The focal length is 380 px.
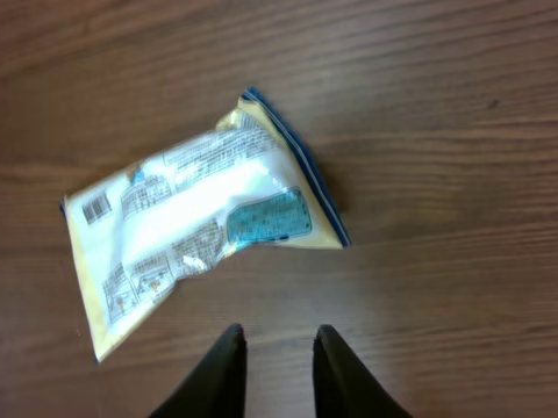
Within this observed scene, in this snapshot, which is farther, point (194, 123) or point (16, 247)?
point (16, 247)

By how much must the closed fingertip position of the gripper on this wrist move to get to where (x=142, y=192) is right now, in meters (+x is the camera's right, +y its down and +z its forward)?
(-0.093, -0.046, 0.163)

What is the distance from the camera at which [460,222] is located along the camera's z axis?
288 mm

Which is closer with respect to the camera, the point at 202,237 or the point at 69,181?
the point at 202,237

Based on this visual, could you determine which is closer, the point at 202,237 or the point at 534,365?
the point at 202,237

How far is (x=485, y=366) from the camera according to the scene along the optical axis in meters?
0.31

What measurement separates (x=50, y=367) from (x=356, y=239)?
12.67 inches

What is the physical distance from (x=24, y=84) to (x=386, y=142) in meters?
0.29

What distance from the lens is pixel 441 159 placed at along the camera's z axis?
279 millimetres

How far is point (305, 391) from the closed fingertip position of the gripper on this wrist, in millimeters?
278

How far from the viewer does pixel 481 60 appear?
0.856 feet

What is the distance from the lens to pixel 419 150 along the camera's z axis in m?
0.28

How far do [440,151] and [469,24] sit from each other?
0.09 metres

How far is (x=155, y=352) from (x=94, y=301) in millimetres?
87

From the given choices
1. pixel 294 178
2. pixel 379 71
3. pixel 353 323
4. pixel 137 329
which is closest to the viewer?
pixel 294 178

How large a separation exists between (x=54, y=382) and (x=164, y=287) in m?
0.21

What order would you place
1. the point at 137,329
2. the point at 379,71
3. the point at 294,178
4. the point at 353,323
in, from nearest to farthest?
the point at 294,178 < the point at 379,71 < the point at 353,323 < the point at 137,329

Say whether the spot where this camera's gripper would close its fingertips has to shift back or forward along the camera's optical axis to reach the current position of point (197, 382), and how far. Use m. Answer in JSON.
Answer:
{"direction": "back", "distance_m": 0.030}

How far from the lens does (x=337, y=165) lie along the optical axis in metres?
0.29

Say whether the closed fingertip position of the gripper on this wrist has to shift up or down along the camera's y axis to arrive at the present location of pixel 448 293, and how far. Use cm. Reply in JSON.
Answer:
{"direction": "down", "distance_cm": 3.3}

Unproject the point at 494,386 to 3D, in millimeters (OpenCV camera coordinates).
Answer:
(182, 149, 316)

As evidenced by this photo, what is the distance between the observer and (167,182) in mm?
249

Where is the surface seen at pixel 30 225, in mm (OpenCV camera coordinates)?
(-221, 15, 333)

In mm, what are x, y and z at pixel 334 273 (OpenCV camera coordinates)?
(45, 53, 310)

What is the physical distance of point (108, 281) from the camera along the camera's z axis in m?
0.28

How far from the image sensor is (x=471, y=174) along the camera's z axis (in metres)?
0.28

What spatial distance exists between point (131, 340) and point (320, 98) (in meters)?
0.27
